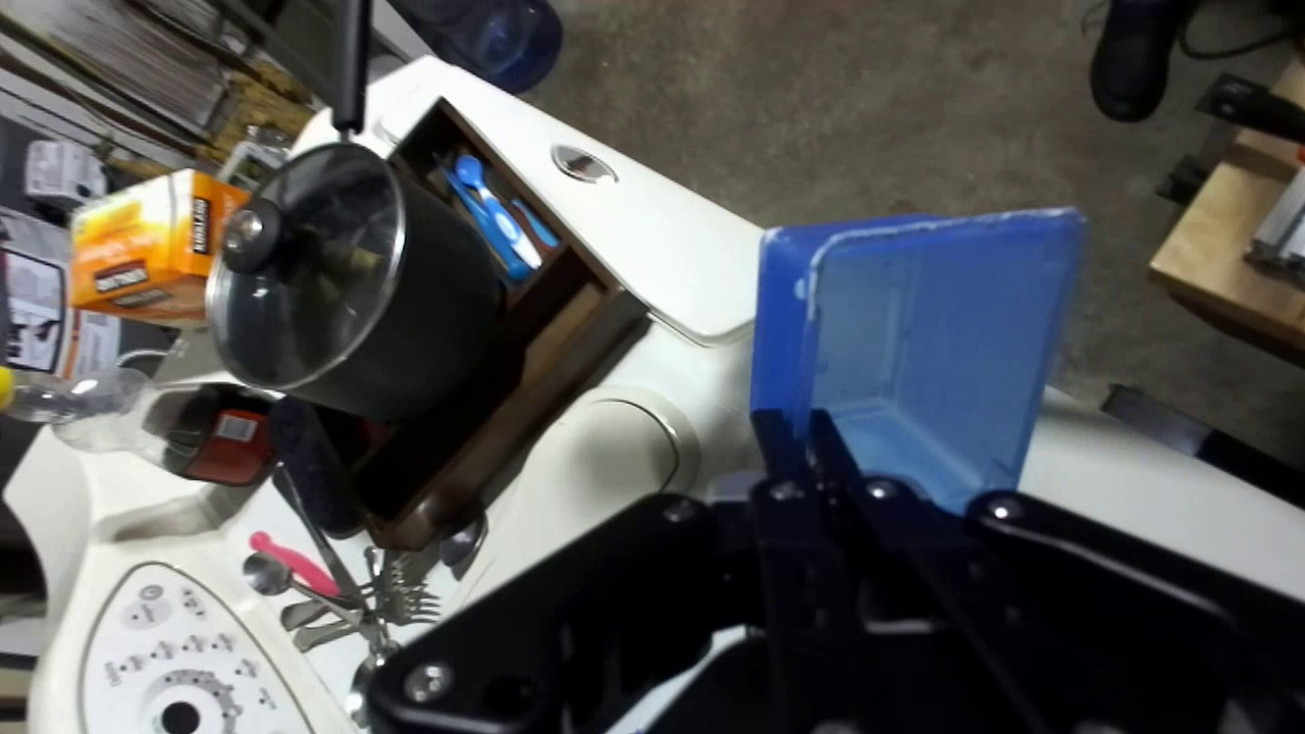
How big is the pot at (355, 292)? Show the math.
Actual size ≈ 17.0 cm
Edges: (285, 392), (423, 189)
Apparent size = sqrt((423 - 285)^2 + (392 - 189)^2) = 245 px
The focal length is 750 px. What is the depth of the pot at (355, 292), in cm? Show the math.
Distance = focal length * actual size / apparent size = 750 * 17.0 / 245 = 52.0 cm
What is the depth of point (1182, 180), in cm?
64.1
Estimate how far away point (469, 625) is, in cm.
9.5
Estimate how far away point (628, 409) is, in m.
0.565
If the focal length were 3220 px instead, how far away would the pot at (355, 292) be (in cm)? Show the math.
Distance = focal length * actual size / apparent size = 3220 * 17.0 / 245 = 223.4 cm
